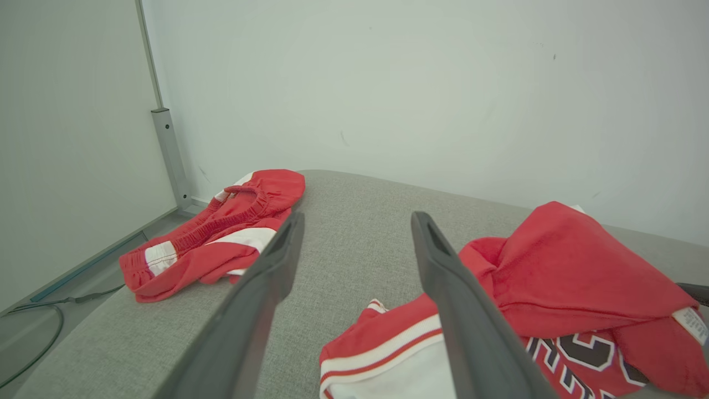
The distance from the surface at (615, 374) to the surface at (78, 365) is 16 inches.
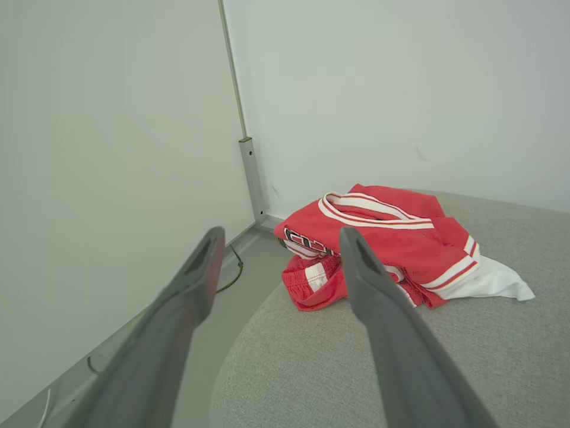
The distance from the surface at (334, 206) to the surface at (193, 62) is 22 inches.
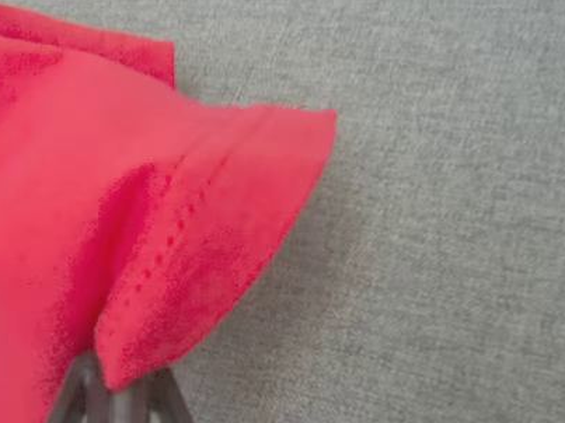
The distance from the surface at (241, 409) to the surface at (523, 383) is 2 inches.
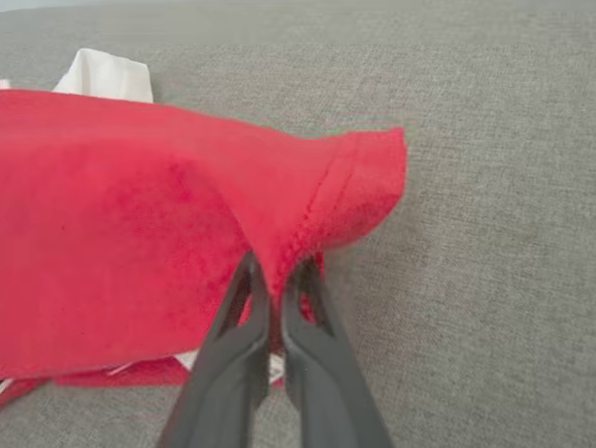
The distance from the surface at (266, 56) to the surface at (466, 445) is 8 inches.
